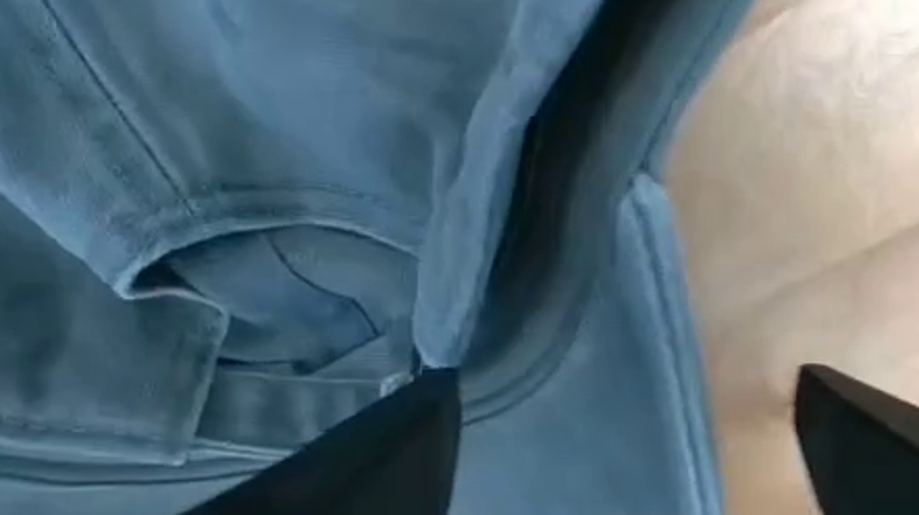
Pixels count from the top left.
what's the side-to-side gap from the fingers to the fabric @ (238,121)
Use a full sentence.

Laterally, the fabric @ (238,121) lies away from the gripper tips by 6.6 cm to the left.

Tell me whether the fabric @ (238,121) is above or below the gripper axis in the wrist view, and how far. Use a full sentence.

From the hand camera's perspective, the fabric @ (238,121) is offset from the gripper centerline by 4.1 cm up.

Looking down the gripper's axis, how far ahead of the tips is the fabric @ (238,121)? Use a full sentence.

Along where the gripper points, the separation between its tips and the fabric @ (238,121) is 2.1 cm.

